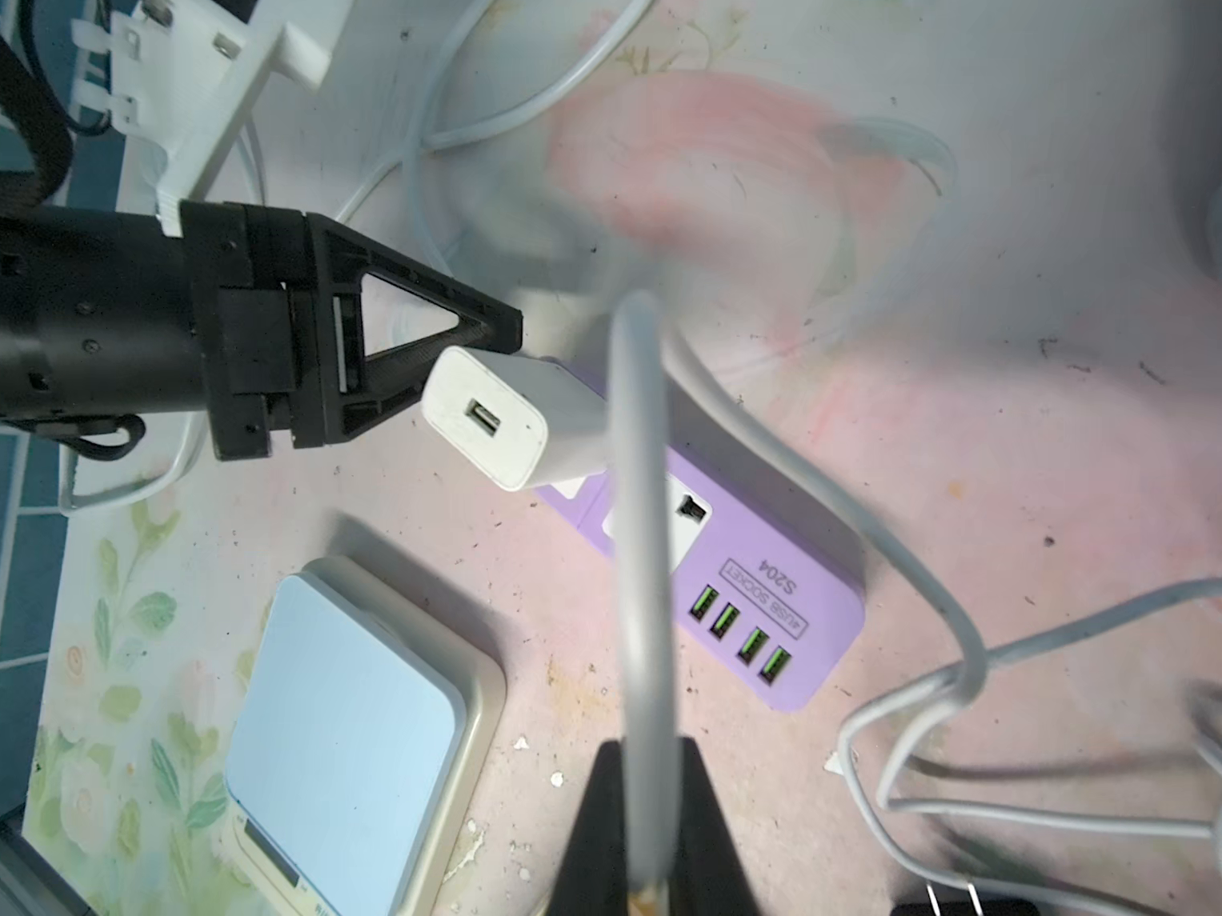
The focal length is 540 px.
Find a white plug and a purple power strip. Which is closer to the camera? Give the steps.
White plug: pixel (508, 407), depth ≈ 16.0 cm
Purple power strip: pixel (791, 598), depth ≈ 18.9 cm
Comparison: 16.0 < 18.9
Closer to the camera: white plug
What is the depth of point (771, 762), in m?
0.217
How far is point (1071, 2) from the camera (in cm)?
19.2
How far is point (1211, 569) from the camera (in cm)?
17.1
